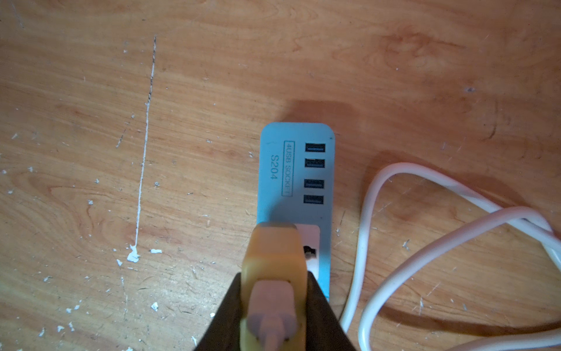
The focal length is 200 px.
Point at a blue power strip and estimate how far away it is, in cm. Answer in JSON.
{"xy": [297, 149], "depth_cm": 12.8}
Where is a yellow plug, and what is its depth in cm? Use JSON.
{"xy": [273, 260], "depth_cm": 7.7}
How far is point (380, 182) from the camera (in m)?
0.149
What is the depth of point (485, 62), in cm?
14.9
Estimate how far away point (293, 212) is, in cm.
12.7
